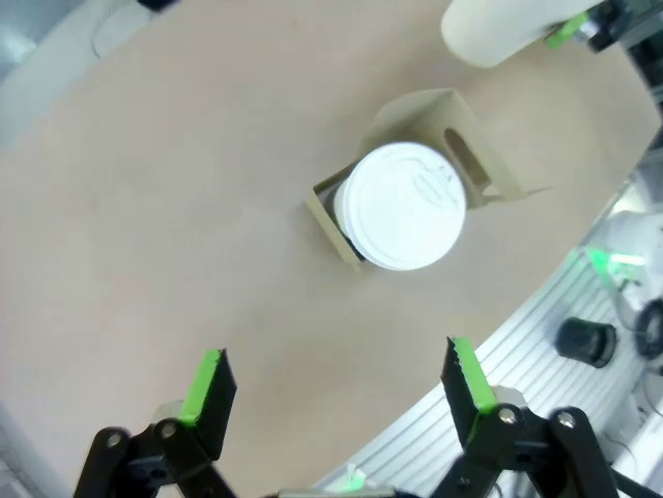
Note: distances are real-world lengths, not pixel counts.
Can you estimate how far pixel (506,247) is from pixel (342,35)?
34.9 centimetres

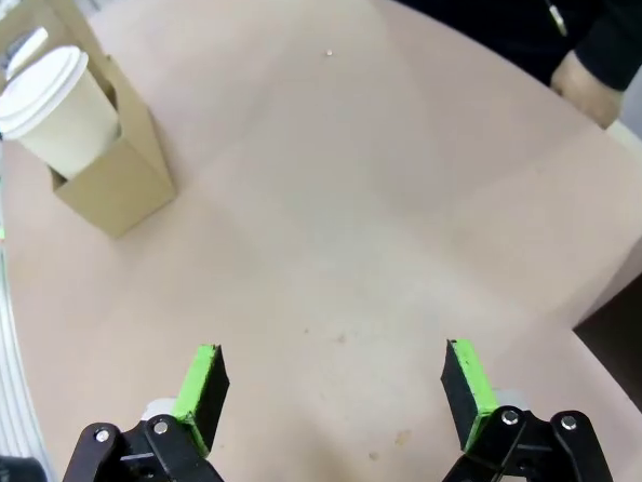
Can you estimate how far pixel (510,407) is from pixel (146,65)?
59.2 centimetres

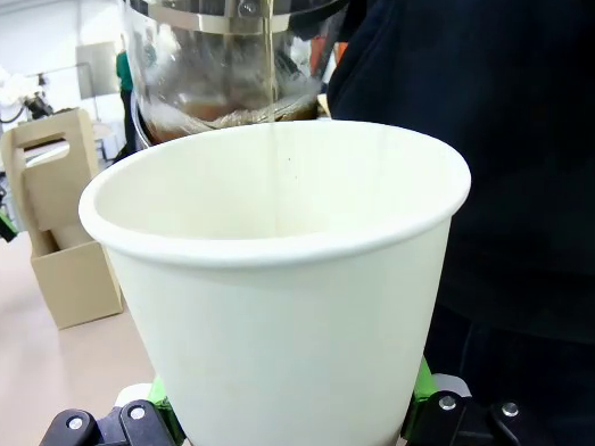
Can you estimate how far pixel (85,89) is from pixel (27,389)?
578.6 centimetres

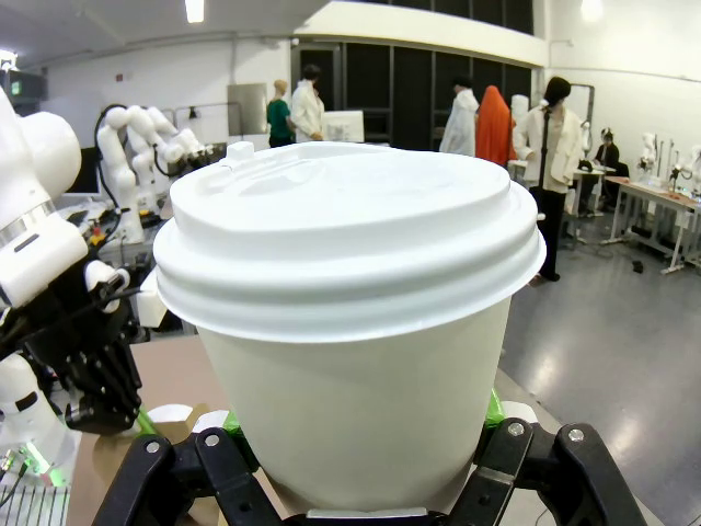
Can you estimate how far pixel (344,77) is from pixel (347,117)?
163.9 centimetres

